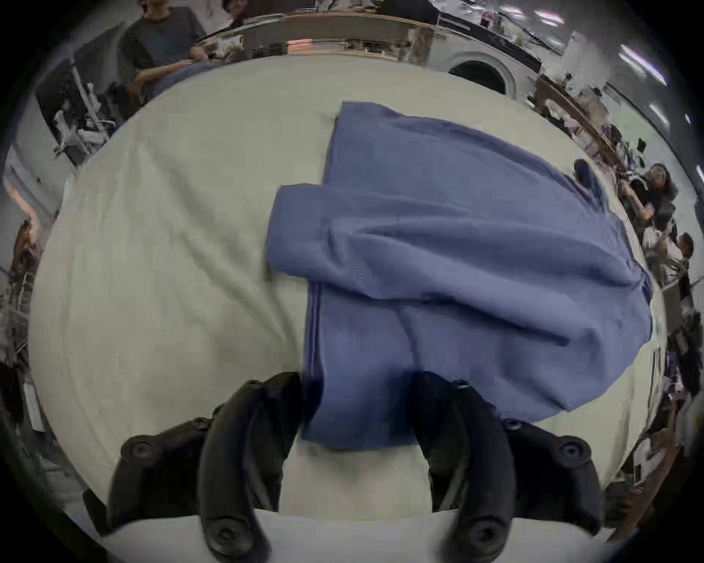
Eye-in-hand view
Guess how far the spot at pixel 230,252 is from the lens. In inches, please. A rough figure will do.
Around 5 inches.
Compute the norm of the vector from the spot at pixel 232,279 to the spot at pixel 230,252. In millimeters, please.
Around 18 millimeters.
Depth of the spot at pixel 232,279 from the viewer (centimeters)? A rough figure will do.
Around 11 centimeters.
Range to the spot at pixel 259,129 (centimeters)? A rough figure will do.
Around 17 centimeters.
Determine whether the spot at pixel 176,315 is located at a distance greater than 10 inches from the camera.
No.
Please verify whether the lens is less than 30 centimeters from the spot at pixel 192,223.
Yes.
